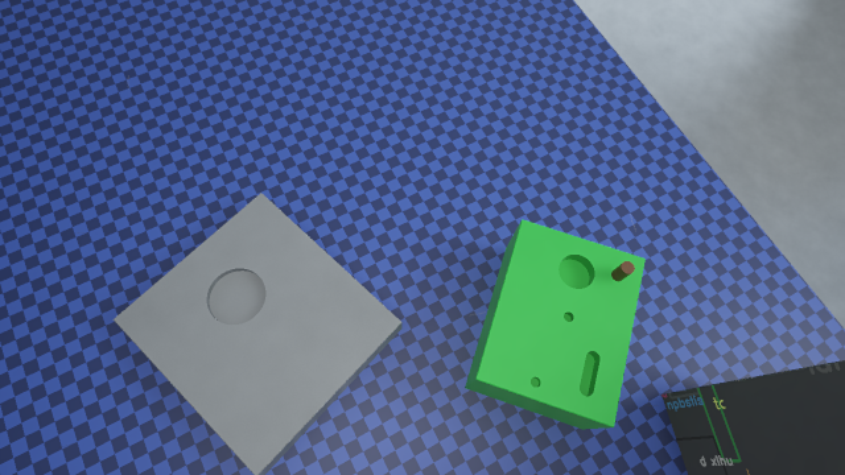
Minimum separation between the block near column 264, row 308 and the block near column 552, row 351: 5 cm
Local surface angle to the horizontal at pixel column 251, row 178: 0 deg
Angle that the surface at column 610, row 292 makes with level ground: 0 deg
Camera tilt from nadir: 21 deg
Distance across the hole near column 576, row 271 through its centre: 2 cm
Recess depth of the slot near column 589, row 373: 1 cm
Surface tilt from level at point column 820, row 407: 73 deg
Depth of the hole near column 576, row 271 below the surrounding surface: 1 cm
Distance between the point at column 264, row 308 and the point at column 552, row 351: 17 cm
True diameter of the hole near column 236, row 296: 4 cm
